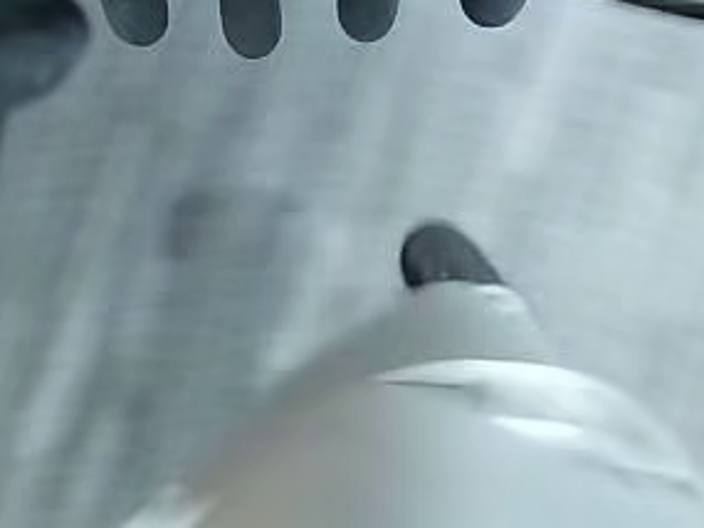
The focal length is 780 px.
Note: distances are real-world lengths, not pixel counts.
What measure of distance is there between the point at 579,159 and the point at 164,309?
352 millimetres

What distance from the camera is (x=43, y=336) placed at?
57.6 cm

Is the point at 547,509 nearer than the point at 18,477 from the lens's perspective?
Yes

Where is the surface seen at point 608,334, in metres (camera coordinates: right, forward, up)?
(0.197, 0.658, -0.054)

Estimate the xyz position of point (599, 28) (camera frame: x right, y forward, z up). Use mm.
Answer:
(197, 662, 193)

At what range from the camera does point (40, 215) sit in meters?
0.575

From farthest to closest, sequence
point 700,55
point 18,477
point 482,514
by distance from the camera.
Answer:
point 700,55 → point 18,477 → point 482,514

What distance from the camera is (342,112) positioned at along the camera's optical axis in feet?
2.031

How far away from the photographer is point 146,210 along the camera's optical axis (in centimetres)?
59.0

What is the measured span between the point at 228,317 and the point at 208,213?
0.271 ft

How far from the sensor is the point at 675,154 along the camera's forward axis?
67.2cm

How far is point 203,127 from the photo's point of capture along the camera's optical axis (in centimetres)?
59.8

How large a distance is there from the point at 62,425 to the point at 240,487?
0.504m

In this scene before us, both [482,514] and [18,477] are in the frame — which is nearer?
[482,514]

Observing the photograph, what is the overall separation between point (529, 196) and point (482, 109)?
7.8 centimetres

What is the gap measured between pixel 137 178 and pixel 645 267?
409 mm

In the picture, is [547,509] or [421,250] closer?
[547,509]

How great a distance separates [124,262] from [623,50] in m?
0.437

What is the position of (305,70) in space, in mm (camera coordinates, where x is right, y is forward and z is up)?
(-38, 613, 155)

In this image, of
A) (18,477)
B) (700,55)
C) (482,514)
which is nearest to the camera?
(482,514)

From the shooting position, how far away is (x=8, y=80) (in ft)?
0.184

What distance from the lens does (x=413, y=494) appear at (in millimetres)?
116

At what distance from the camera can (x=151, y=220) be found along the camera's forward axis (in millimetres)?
591
